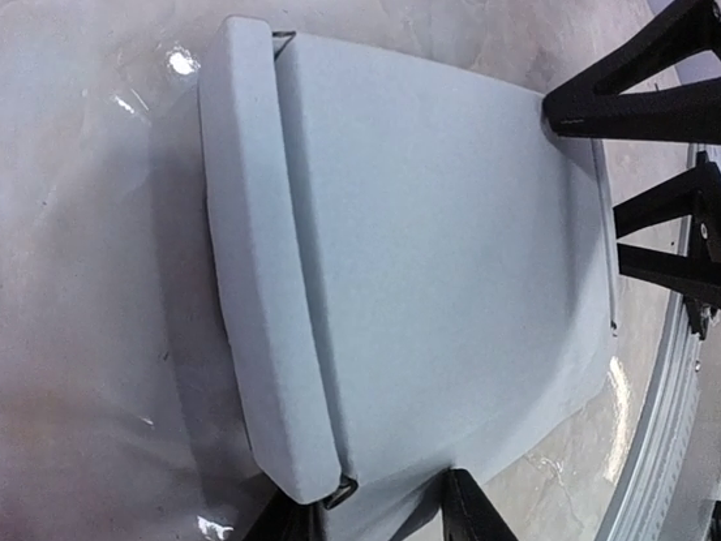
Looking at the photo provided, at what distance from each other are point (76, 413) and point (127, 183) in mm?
44

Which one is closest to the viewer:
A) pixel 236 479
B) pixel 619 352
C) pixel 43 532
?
pixel 43 532

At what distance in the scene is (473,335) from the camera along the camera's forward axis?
3.75 inches

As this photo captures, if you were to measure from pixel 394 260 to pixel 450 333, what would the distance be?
0.021 metres

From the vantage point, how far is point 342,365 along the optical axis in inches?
2.91

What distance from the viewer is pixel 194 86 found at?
86 mm

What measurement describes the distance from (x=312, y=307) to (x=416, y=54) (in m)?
0.091

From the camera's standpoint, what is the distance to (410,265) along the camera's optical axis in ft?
0.275

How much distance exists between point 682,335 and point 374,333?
336 millimetres

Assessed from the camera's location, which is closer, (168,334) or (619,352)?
(168,334)

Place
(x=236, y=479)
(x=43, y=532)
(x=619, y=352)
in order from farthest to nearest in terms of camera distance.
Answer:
(x=619, y=352) > (x=236, y=479) > (x=43, y=532)

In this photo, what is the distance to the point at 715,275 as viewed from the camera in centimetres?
13.1

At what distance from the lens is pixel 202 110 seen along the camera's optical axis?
0.238ft

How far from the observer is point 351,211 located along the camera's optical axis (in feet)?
0.249

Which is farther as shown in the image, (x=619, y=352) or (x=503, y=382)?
(x=619, y=352)

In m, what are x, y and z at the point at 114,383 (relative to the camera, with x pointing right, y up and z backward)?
(-0.046, -0.021, -0.075)

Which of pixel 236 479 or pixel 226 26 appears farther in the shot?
pixel 236 479

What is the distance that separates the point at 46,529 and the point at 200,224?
69 millimetres

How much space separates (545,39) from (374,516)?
197 mm

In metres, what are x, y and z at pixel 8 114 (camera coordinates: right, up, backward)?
(-0.064, 0.028, -0.063)

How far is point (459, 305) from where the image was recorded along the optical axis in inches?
3.63

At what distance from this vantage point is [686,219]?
0.323 meters

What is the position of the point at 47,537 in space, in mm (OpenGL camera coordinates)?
(-60, -51, -63)
